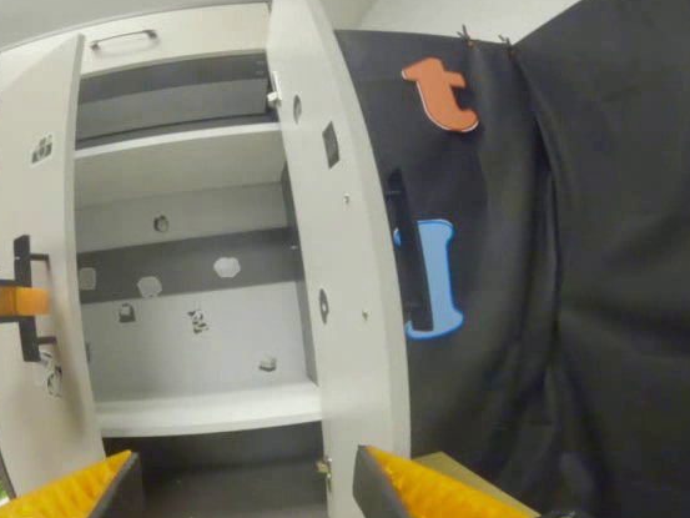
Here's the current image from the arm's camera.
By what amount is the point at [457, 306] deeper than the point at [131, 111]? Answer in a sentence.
The point at [457, 306] sits deeper in the scene than the point at [131, 111], by 0.32 m.
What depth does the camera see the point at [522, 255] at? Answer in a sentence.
The point at [522, 255] lies at roughly 1.04 m from the camera.
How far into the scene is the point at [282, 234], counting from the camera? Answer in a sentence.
The point at [282, 234] is at a depth of 0.88 m.
